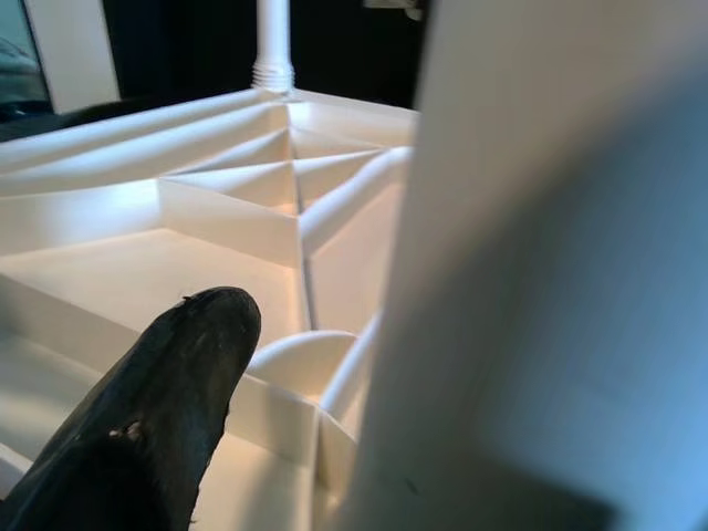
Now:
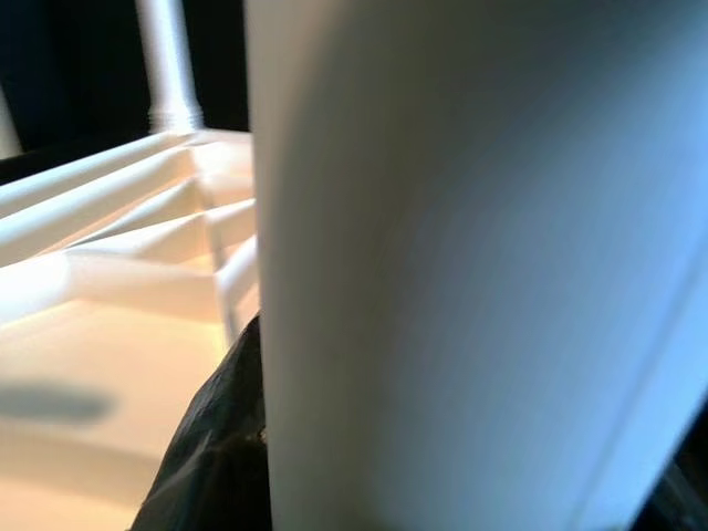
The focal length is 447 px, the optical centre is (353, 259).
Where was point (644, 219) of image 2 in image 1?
out of view
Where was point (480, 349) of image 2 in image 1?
out of view
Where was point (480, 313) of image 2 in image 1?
out of view
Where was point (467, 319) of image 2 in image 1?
out of view
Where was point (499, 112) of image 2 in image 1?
out of view
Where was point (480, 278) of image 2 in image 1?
out of view
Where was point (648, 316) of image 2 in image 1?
out of view
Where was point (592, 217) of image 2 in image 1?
out of view
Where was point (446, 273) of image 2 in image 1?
out of view
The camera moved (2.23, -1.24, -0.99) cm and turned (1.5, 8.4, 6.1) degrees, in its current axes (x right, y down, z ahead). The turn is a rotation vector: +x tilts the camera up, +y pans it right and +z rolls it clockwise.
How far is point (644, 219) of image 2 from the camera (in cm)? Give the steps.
In image 1: out of view, so can't triangulate
Depth ≈ 5.8 cm
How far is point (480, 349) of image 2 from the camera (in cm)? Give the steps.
In image 1: out of view, so can't triangulate
Depth ≈ 6.2 cm
